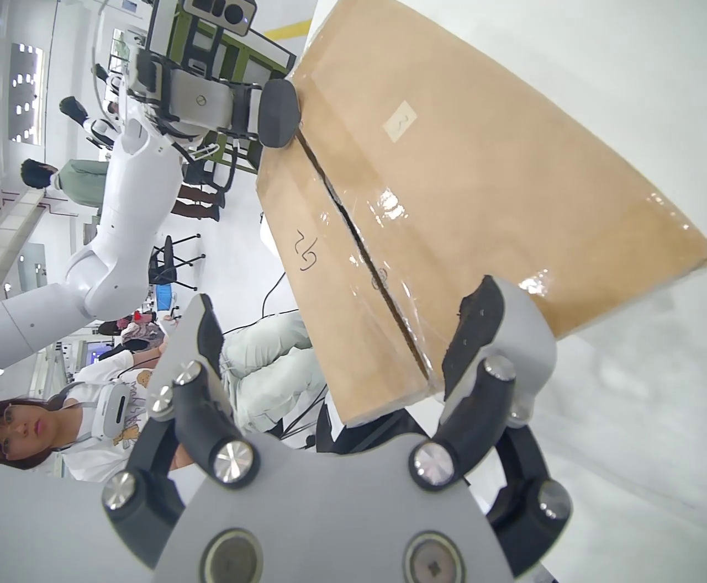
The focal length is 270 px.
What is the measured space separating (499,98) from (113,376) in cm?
111.9

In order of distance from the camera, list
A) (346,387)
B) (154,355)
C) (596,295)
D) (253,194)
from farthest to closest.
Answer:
(253,194), (154,355), (346,387), (596,295)

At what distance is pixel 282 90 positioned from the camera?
236 millimetres

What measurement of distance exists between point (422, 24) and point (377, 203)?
120 mm

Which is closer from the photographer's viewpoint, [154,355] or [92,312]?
[92,312]

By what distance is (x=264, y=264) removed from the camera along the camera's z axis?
2084mm

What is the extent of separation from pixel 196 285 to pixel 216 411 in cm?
384.4

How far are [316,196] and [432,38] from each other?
0.470ft

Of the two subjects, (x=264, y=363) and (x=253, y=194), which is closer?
(x=264, y=363)

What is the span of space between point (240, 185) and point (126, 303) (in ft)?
7.809

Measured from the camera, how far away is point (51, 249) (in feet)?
14.685

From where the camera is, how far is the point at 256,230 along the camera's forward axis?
87.80 inches

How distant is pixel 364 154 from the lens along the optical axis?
19.8cm

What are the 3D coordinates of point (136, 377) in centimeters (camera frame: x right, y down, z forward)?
(-66.0, 30.7, 81.9)

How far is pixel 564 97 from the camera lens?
220 mm

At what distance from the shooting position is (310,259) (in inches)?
9.95

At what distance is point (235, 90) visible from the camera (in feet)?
0.794

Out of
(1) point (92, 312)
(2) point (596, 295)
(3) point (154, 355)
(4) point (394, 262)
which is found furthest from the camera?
(3) point (154, 355)

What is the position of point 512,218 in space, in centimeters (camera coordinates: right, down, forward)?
(8.2, -3.1, 12.2)

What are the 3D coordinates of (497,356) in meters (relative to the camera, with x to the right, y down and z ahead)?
(0.044, 0.021, 0.072)

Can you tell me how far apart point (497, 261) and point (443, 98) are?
0.103 meters

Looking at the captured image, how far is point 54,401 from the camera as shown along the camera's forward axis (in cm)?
68.0

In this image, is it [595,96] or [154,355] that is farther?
[154,355]
